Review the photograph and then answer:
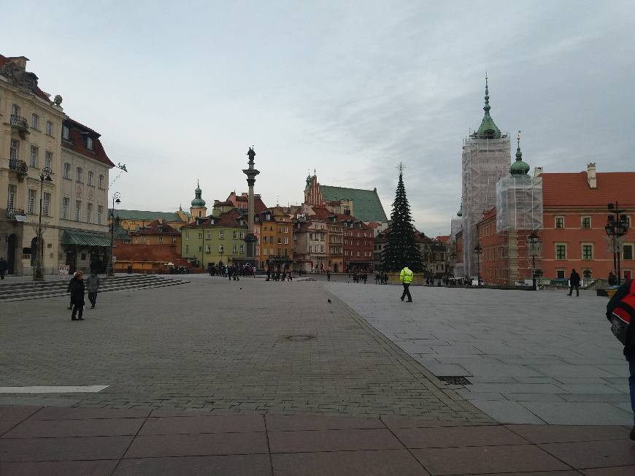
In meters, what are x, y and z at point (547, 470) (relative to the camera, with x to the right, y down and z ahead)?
(1.89, 1.92, 4.02)

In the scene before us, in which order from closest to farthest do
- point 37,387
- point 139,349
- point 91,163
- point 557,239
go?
point 37,387 → point 139,349 → point 91,163 → point 557,239

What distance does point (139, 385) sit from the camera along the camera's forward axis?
682 cm

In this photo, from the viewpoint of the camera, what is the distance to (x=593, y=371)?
7887mm

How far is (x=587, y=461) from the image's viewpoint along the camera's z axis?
420 centimetres

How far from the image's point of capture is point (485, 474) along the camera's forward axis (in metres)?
3.94

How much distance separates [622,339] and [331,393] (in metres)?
3.44

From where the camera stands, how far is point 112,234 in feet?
150

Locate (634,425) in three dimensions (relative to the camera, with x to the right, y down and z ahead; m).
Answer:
(3.17, 1.88, 4.86)

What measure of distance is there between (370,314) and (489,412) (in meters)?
11.4

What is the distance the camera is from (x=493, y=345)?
33.8 ft

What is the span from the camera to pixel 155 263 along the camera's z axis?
72.1 meters

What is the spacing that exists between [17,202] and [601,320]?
38261 millimetres

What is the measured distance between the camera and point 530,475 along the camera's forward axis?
12.9 ft

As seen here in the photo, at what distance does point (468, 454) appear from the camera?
14.3 feet

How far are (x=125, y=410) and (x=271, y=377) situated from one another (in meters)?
2.36

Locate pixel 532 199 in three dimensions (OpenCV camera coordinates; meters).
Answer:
(24.97, -4.45, 56.59)

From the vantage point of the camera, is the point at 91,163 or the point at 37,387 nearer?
the point at 37,387

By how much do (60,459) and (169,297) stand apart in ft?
77.4

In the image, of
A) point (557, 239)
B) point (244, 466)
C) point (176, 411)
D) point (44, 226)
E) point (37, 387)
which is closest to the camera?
point (244, 466)

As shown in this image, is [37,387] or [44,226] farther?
[44,226]

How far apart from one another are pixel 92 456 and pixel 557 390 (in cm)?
576

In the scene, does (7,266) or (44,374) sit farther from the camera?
(7,266)
